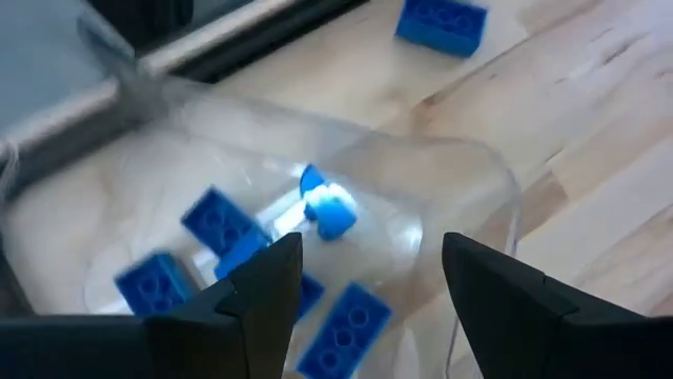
Please determine whether point column 255, row 110 is closer to the camera than point column 237, row 253. Answer: no
camera to point column 412, row 224 distance pls
Measure in metres. Leave out the unit. Answer: 0.25
Please compare point column 60, row 293 and point column 556, row 68 and say which is nearer to the camera. Answer: point column 60, row 293
